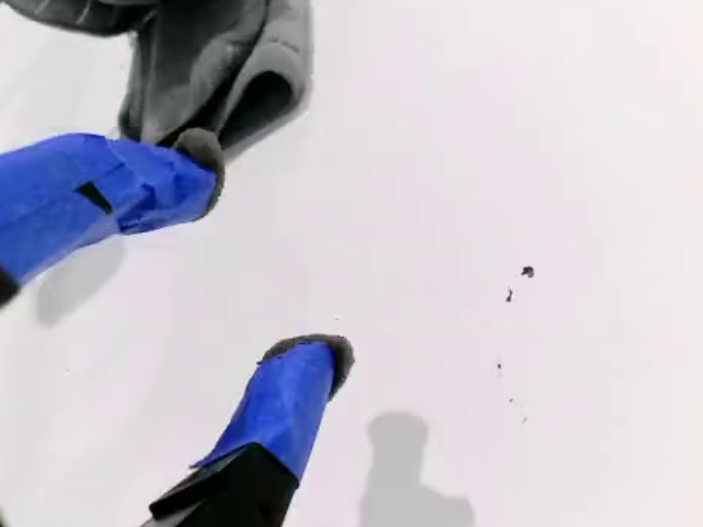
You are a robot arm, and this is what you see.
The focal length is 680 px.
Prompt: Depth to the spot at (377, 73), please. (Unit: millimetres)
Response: 222 mm

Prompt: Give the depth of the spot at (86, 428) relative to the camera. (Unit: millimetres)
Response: 248 mm

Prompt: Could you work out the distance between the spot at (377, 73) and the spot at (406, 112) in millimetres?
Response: 20 mm

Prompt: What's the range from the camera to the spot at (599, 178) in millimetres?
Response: 169 mm

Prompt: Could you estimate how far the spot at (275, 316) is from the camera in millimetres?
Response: 216 mm

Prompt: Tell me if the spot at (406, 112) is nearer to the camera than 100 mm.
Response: No

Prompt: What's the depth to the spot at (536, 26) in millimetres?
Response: 193 mm

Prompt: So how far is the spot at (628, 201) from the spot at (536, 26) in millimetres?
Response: 62 mm

